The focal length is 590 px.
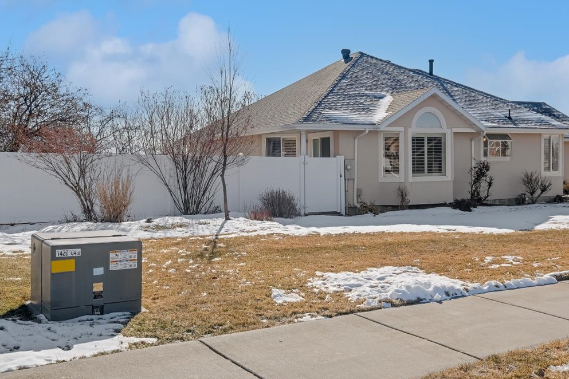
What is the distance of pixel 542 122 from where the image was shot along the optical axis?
75.2 feet

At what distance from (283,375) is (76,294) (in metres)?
2.77

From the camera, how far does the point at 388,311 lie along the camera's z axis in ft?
22.2

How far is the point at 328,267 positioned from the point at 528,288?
289 cm

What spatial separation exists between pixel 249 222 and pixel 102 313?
8228 mm

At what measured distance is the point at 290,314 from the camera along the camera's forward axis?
6.59 m

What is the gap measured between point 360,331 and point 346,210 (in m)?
12.1

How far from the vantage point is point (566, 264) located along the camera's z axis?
9.36m

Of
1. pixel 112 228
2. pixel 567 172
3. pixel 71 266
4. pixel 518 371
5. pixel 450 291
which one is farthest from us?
pixel 567 172

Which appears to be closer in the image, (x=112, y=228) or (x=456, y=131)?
(x=112, y=228)

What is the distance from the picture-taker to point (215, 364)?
5.08 metres

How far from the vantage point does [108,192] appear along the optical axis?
1474cm

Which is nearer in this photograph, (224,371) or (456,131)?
(224,371)

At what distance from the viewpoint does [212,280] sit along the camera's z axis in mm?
8286

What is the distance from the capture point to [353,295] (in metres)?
7.36

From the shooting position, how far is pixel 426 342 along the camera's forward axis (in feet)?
18.4

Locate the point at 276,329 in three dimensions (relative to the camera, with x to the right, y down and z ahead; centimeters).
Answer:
(-8, 144, 606)

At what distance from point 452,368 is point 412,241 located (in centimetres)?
735

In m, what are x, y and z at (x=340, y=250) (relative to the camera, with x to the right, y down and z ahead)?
(1.04, 1.13, 10.86)

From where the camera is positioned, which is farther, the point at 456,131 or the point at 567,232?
the point at 456,131

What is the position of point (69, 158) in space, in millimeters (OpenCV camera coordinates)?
(-5486, -782, 15049)

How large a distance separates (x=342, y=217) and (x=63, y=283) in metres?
11.1

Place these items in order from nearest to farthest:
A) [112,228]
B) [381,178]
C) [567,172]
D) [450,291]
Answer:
[450,291] → [112,228] → [381,178] → [567,172]
